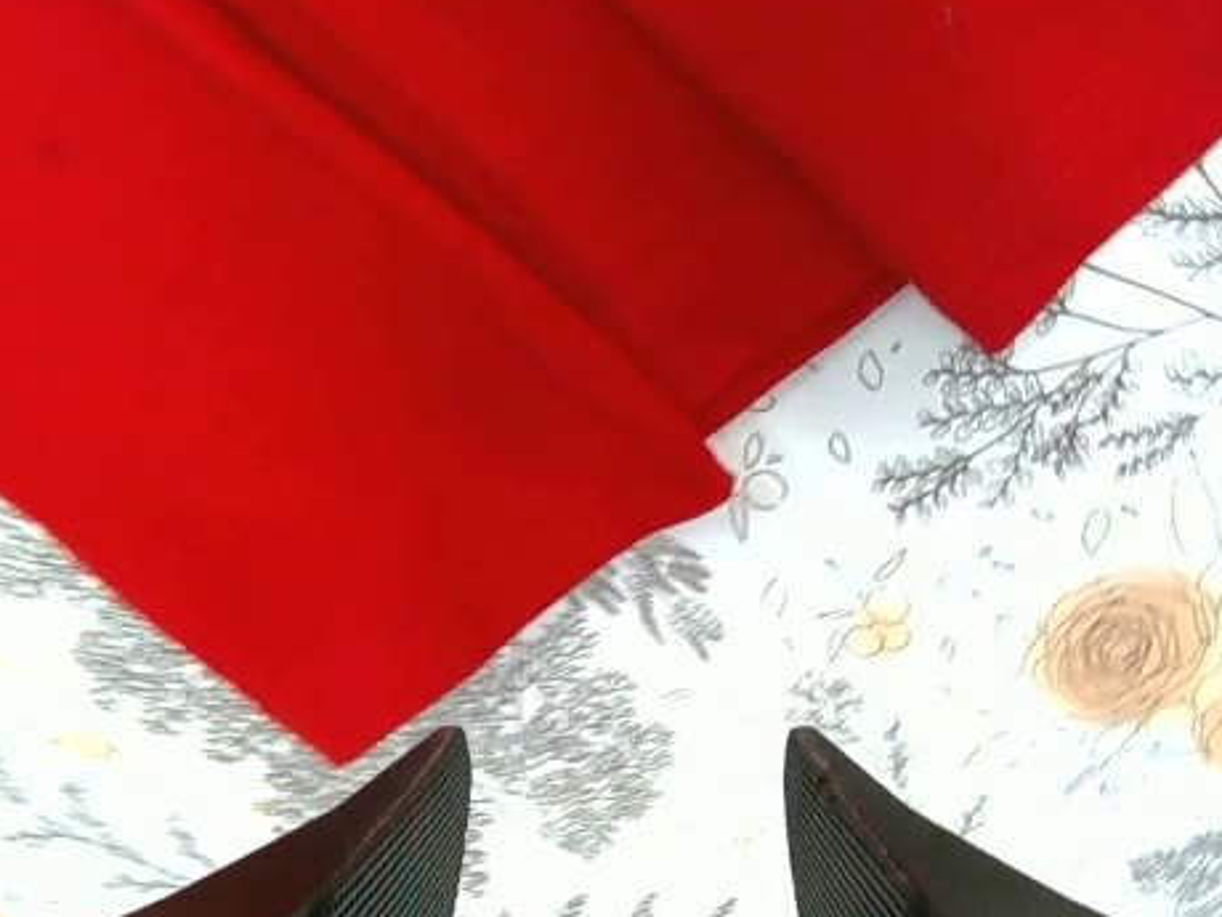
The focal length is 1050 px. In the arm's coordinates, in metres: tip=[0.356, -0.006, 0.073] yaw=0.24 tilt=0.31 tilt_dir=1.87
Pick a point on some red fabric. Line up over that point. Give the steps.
Red fabric: pixel (346, 296)
Where the gripper would land: (634, 539)
Offset right in the image ≈ -0.050 m
Offset up in the image ≈ 0.047 m
Image right, in the arm's axes = (cos(yaw), sin(yaw)) = (cos(0.24), sin(0.24)) = (0.971, 0.238)
Image up, in the arm's axes = (-sin(yaw), cos(yaw)) = (-0.238, 0.971)
Move = offset right × image right + offset up × image up = -0.050 × (0.971, 0.238) + 0.047 × (-0.238, 0.971) = (-0.060, 0.034) m
Target = tip + move = (0.356, -0.006) + (-0.060, 0.034) = (0.296, 0.028) m
Length of the move = √((-0.060)² + 0.034²) = 0.069 m
Lined up before the move (within 0.02 m)? 0.069 ≥ 0.02, so no
